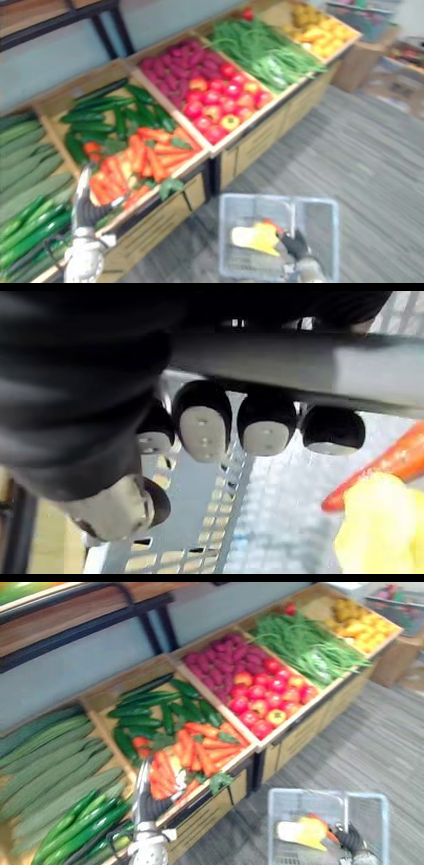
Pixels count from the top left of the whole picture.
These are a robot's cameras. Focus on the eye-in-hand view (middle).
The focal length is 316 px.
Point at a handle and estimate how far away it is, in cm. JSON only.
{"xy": [404, 379], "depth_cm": 6.9}
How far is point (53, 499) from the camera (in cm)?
7.4
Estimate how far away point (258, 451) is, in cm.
9.9
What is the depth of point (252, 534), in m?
0.337
